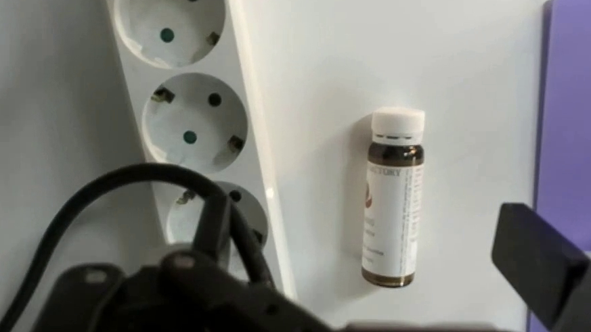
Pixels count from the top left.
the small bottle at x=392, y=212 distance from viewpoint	21.6 cm.
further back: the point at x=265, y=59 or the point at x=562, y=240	The point at x=265, y=59.
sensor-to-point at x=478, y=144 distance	23.0 cm.
